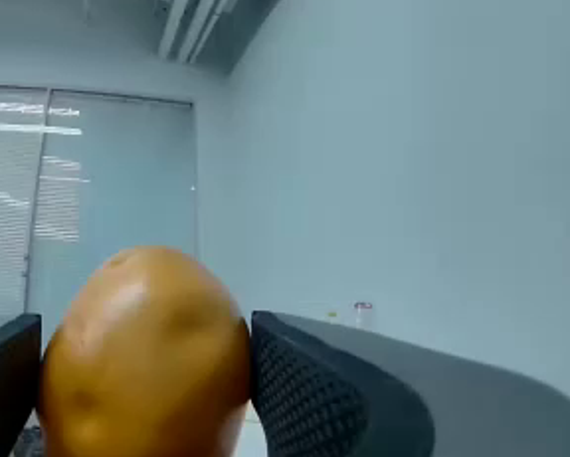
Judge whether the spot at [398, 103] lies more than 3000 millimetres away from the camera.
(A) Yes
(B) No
B
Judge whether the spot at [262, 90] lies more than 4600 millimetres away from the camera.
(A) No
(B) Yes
A
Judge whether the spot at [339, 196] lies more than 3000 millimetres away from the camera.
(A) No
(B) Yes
A
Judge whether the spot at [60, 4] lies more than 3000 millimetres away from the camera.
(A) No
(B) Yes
A
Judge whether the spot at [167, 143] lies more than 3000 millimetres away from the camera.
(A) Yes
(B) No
B
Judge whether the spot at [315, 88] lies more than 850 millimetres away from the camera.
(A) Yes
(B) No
A
